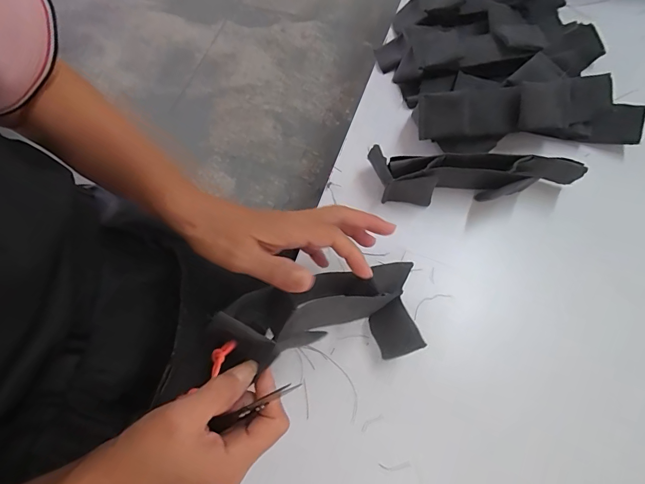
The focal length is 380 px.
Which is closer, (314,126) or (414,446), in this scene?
(414,446)

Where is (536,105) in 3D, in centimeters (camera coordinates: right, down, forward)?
(21.3, -13.6, 38.1)

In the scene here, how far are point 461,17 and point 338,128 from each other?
0.944 metres

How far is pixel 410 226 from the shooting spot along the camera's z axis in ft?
1.292

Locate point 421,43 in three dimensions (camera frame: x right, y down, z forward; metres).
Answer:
(0.114, -0.228, 0.440)

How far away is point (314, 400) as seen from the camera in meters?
0.341

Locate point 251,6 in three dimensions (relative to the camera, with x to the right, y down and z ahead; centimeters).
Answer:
(-33.6, -111.8, 181.9)

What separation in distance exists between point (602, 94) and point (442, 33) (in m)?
0.181

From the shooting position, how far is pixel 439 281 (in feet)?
1.229

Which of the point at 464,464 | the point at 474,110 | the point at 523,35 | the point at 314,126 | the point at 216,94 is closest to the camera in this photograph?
the point at 464,464

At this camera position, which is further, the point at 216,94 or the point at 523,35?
the point at 216,94

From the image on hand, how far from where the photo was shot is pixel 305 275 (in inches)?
9.64

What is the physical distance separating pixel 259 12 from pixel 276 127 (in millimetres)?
713

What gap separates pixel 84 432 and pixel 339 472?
212 mm

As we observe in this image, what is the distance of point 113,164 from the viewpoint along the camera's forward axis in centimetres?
29.3

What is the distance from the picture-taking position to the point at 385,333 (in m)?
0.328

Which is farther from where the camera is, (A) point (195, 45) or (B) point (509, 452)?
(A) point (195, 45)

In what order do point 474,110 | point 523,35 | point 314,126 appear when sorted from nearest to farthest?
1. point 474,110
2. point 523,35
3. point 314,126

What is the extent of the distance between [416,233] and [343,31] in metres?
1.554

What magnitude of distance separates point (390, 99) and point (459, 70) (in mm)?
83

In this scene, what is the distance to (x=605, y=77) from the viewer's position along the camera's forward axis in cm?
39.0

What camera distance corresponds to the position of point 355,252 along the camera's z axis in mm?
278

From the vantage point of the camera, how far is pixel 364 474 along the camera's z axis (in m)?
0.318
